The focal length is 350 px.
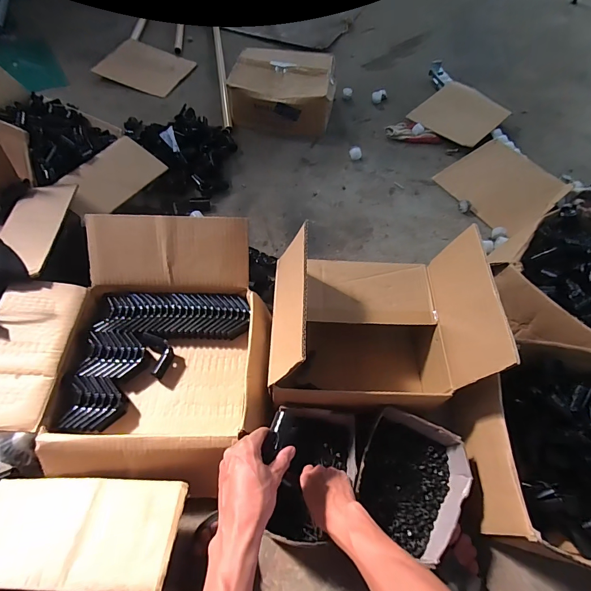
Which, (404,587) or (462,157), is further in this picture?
(462,157)

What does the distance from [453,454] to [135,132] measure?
1207 mm

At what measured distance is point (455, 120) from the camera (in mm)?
1157

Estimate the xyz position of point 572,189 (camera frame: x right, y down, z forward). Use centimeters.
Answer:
(75.5, -29.0, 95.9)

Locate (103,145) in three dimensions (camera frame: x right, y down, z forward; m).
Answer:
(-0.487, -0.380, 0.892)

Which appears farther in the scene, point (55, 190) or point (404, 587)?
point (55, 190)

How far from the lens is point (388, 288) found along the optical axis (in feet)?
2.303

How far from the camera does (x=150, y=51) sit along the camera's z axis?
1387mm

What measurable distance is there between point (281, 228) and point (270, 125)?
1.433 feet

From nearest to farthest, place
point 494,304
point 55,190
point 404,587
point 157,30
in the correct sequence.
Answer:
point 404,587, point 494,304, point 55,190, point 157,30

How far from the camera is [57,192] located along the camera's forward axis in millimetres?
787

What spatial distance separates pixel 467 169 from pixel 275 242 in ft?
2.166

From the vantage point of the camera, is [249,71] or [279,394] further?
[249,71]

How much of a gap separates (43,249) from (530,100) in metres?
1.615

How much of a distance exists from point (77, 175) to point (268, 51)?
77.2cm

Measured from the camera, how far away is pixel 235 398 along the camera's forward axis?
2.067 ft

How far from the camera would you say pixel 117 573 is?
1.512 ft

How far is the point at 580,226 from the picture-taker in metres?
0.802

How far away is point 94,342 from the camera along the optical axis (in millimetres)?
641

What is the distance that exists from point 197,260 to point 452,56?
1416 mm

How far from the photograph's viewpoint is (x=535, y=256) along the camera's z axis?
76.1 cm

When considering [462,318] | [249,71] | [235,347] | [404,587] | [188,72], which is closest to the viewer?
[404,587]

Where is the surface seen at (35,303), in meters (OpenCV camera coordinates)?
(-0.473, 0.015, 0.639)
